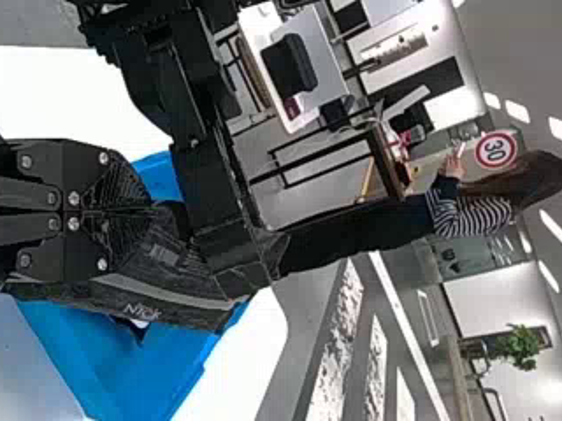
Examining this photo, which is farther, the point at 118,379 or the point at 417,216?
the point at 417,216

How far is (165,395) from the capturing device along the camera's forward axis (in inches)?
14.70

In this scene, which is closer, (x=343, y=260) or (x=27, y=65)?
(x=27, y=65)

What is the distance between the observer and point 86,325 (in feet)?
1.275

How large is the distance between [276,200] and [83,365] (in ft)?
8.454

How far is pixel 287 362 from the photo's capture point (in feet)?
7.520

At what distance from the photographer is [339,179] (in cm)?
462.0

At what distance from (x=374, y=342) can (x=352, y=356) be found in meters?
0.773

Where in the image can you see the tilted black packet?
(181, 293)

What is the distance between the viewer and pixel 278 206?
9.383 ft

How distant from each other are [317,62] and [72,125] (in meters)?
1.184

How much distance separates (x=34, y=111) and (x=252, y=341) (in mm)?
468

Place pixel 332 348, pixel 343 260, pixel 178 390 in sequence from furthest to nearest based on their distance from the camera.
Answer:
1. pixel 343 260
2. pixel 332 348
3. pixel 178 390

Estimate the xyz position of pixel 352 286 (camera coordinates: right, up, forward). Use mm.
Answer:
(716, -775, 3895)

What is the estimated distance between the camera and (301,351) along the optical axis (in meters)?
2.484

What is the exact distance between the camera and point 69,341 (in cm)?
30.6

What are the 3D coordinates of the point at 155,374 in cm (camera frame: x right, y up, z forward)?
(-13.5, -17.6, 40.4)

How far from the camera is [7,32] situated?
4.582ft
